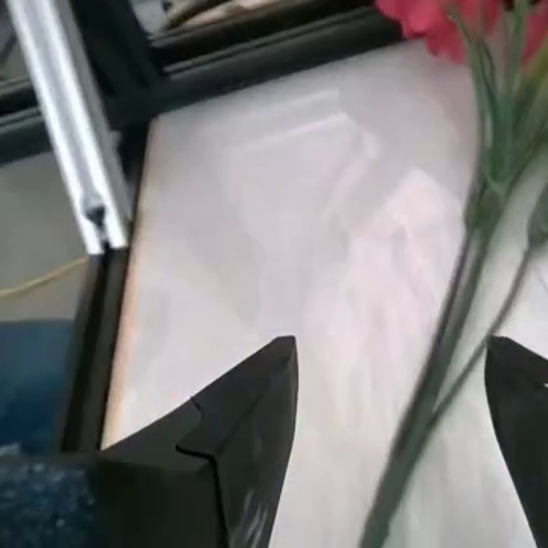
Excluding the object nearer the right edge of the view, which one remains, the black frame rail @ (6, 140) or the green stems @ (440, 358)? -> the black frame rail
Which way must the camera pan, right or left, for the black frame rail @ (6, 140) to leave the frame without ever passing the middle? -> right
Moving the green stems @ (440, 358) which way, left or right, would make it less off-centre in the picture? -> left
